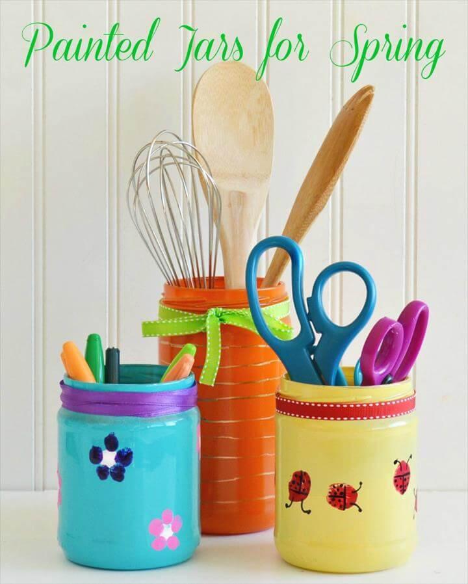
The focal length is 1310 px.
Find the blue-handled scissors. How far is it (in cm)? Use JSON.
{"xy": [305, 345], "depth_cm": 76.1}
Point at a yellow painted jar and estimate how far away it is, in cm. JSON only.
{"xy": [346, 475], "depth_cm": 75.1}
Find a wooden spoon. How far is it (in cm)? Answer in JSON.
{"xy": [235, 154], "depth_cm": 86.8}
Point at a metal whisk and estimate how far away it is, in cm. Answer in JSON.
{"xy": [176, 209], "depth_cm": 93.4}
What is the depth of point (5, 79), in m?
0.929
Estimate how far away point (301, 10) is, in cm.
92.4
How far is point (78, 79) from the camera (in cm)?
92.8
